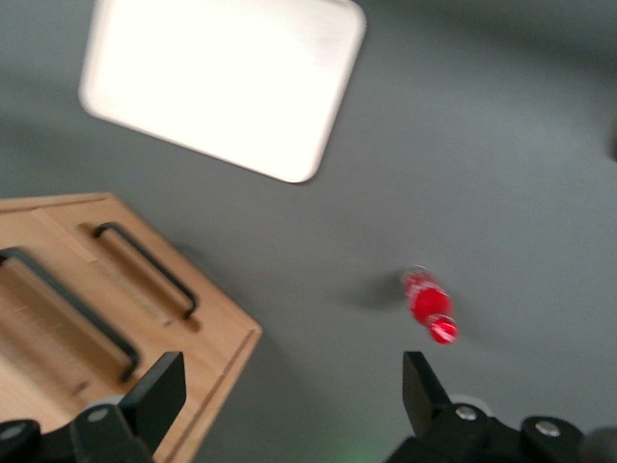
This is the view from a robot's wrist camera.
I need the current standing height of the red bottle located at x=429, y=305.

19 cm

